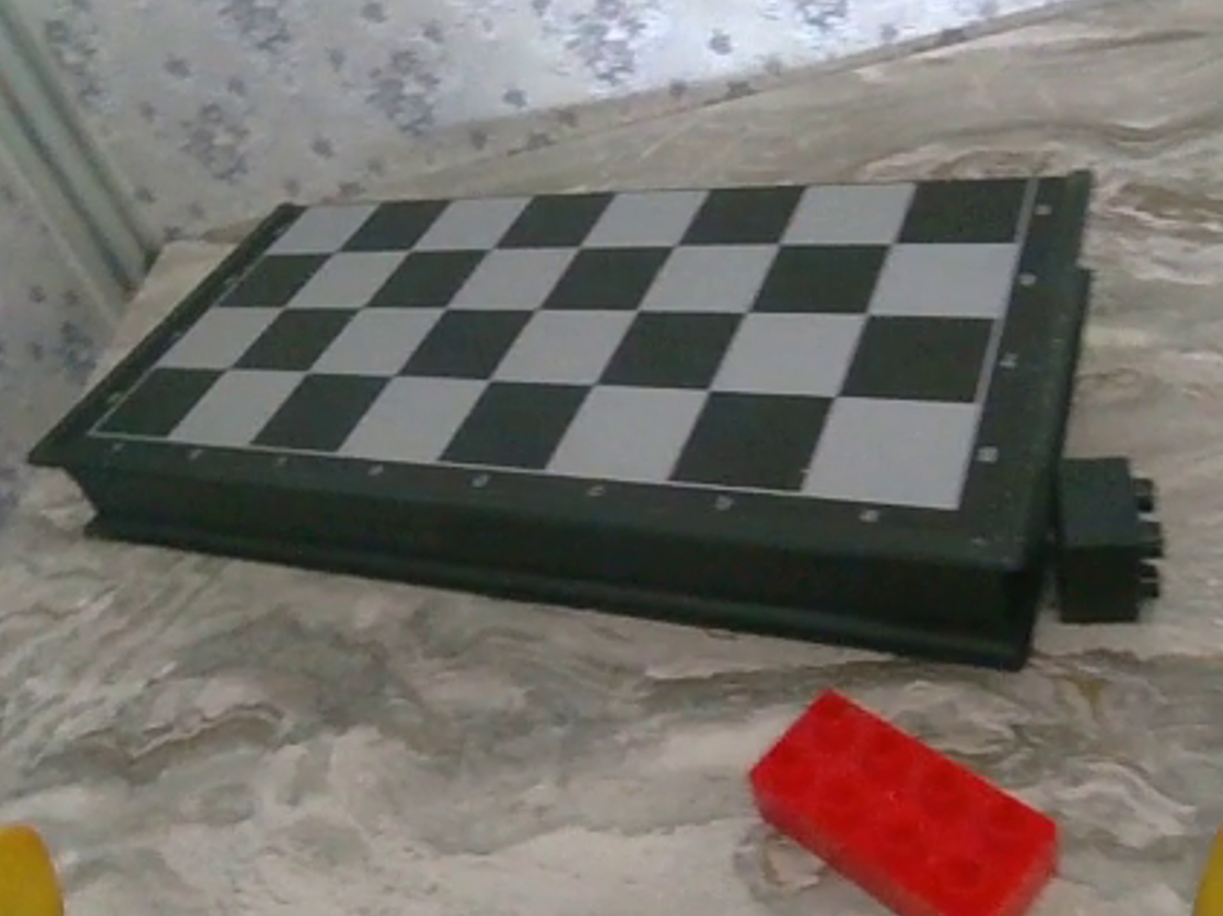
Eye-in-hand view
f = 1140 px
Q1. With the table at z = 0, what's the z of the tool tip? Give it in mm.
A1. 170 millimeters

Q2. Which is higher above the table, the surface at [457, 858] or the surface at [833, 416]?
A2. the surface at [833, 416]

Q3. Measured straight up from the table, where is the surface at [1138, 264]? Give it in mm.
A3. 0 millimeters

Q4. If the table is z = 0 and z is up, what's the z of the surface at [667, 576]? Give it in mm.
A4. 20 millimeters

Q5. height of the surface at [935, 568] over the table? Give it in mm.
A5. 37 millimeters

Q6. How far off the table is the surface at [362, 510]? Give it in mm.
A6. 31 millimeters

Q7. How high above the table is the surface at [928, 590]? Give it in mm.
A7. 28 millimeters

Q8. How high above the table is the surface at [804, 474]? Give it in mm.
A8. 41 millimeters

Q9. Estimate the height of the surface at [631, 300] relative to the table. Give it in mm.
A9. 41 millimeters

